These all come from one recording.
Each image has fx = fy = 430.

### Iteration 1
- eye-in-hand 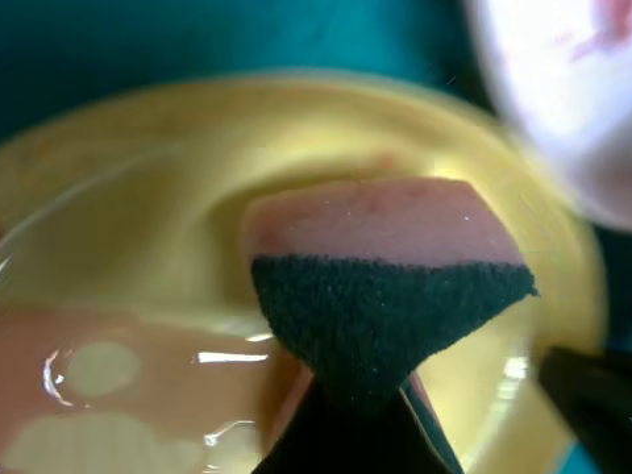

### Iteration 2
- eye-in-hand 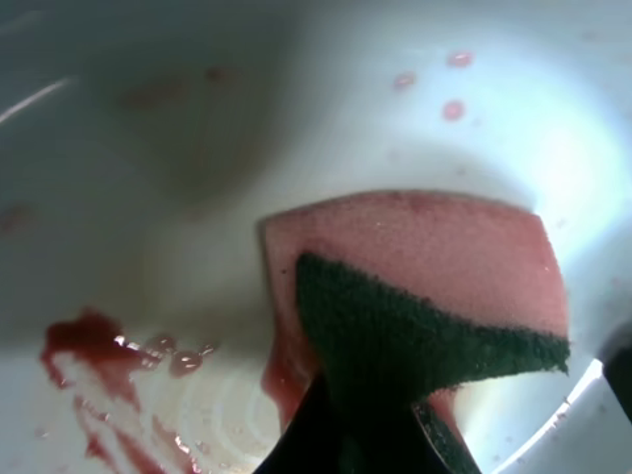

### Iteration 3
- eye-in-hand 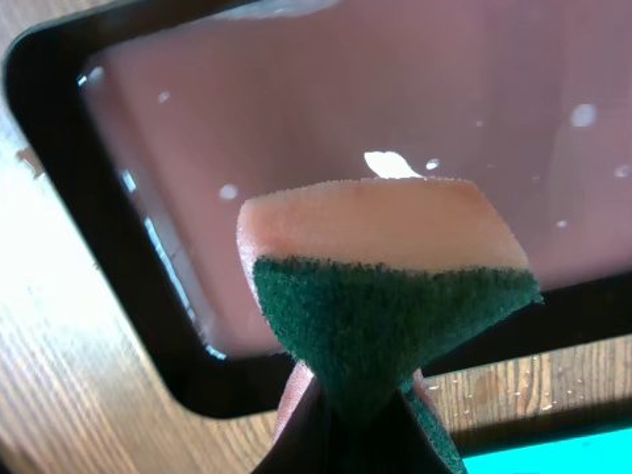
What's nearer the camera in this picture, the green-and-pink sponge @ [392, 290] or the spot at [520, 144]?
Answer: The green-and-pink sponge @ [392, 290]
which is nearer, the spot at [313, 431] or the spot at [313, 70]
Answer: The spot at [313, 431]
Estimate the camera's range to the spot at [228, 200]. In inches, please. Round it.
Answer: 8 inches
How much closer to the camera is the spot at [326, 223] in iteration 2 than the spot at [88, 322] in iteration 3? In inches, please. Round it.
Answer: 7 inches
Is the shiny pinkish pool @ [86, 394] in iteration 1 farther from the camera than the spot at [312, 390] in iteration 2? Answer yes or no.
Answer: Yes
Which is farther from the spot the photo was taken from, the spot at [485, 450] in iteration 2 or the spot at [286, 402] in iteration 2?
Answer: The spot at [485, 450] in iteration 2
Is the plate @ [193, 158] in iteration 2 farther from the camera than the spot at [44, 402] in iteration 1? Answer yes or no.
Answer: No
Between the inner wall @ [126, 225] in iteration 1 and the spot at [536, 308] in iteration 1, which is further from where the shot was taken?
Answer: The spot at [536, 308] in iteration 1
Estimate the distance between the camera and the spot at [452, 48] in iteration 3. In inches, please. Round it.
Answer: 7 inches
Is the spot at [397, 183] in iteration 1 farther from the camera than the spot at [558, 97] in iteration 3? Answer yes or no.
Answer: No
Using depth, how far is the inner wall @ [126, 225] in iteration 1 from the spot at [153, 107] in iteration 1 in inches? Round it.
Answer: 1 inch
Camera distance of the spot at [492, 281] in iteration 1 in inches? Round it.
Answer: 3 inches
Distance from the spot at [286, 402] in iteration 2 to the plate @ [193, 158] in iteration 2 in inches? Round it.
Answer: 2 inches
